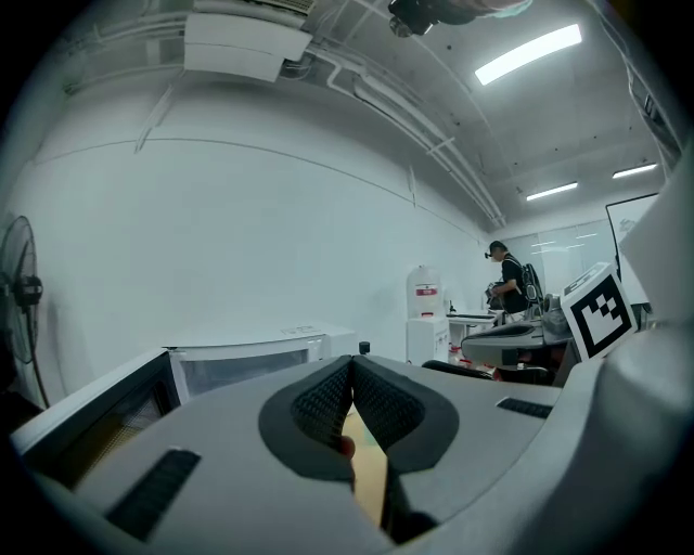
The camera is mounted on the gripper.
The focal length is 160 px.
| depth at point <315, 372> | 83 millimeters |
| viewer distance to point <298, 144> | 1091 millimeters |
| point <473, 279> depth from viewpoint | 2743 millimeters |
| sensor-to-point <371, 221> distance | 1401 millimeters |
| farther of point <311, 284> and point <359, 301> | point <359, 301> |
